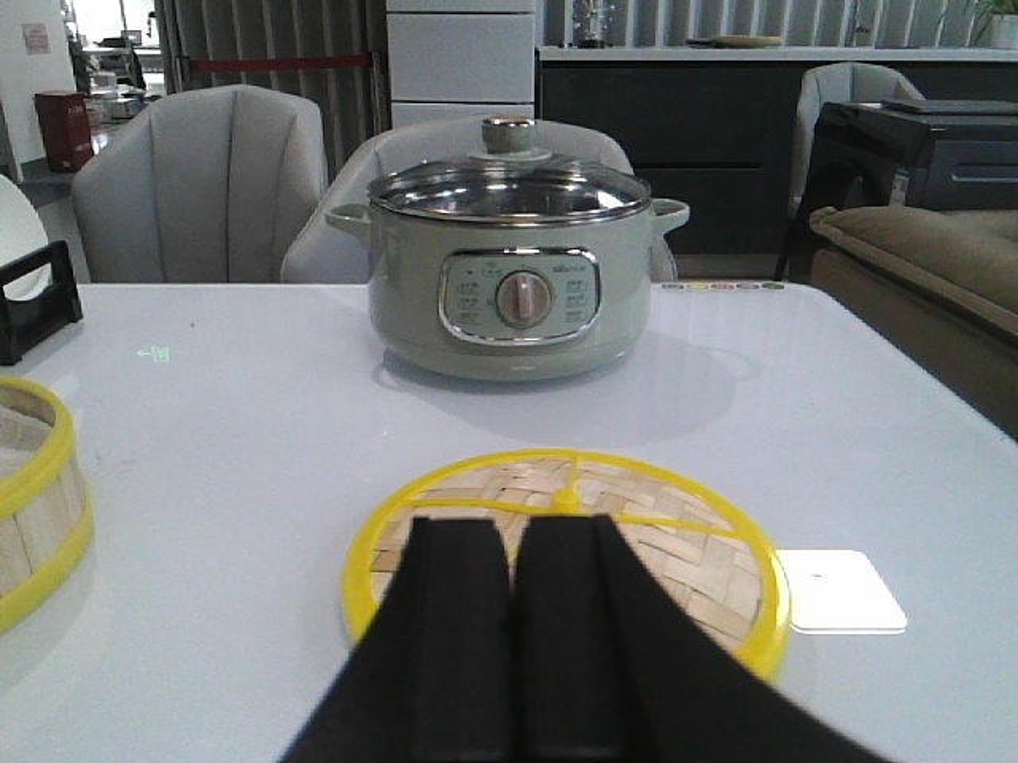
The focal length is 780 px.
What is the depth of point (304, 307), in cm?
80.2
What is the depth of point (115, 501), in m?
0.476
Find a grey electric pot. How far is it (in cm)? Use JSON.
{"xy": [511, 250], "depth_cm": 56.0}
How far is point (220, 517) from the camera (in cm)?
46.1
